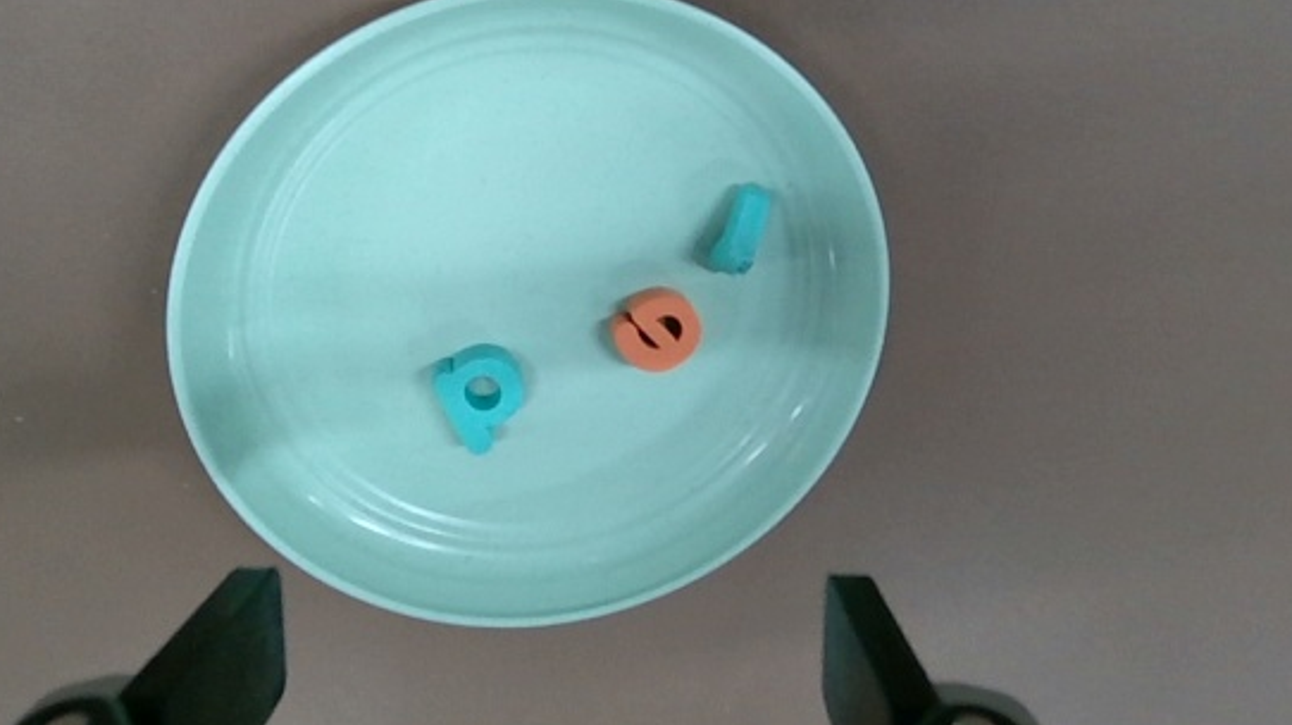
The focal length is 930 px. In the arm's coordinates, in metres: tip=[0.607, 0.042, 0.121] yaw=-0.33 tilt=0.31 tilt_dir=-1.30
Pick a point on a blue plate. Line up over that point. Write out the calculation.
Blue plate: pixel (499, 160)
Where the gripper would land: (509, 317)
Error right in the picture ≈ -0.001 m
Error up in the picture ≈ 0.048 m
Picture right, in the arm's axes = (cos(yaw), sin(yaw)) = (cos(-0.33), sin(-0.33)) = (0.946, -0.324)
Picture up, in the arm's axes = (-sin(yaw), cos(yaw)) = (0.324, 0.946)
Move = error right × picture right + error up × picture up = -0.001 × (0.946, -0.324) + 0.048 × (0.324, 0.946) = (0.015, 0.046) m
Goal = tip + move = (0.607, 0.042) + (0.015, 0.046) = (0.622, 0.088) m
Length of the move = √(0.015² + 0.046²) = 0.048 m
Lined up to begin with (within 0.02 m)? 0.048 ≥ 0.02, so no
